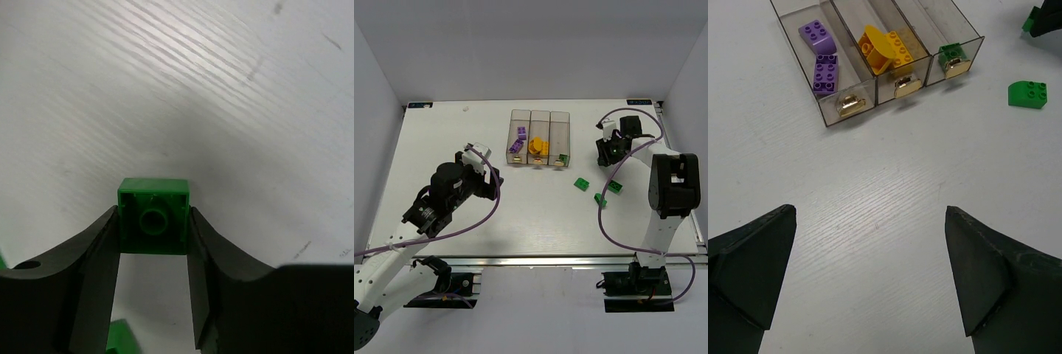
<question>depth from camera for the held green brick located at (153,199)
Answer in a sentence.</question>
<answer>The estimated depth of the held green brick located at (153,199) from the camera is 13.9cm.</answer>
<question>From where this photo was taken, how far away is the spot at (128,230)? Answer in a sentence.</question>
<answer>The spot at (128,230) appears at a camera distance of 14.3cm.</answer>
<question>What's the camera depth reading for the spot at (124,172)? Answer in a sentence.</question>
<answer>The spot at (124,172) appears at a camera distance of 16.1cm.</answer>
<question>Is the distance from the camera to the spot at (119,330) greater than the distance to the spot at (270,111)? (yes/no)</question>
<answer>yes</answer>
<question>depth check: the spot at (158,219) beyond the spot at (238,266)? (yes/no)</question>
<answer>yes</answer>
